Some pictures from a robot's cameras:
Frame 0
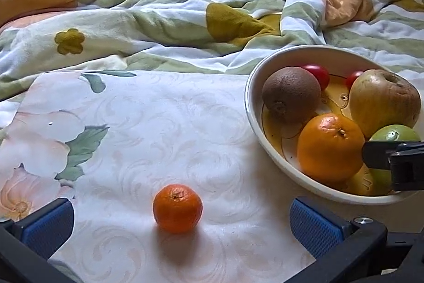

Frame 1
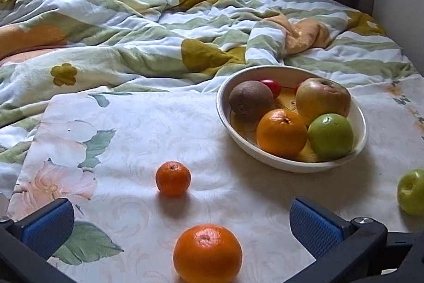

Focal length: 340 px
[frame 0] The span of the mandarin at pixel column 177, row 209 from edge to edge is 1.4 in.
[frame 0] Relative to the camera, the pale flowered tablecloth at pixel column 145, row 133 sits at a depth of 12.4 in.
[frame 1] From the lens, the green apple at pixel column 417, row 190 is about 12.0 in away.
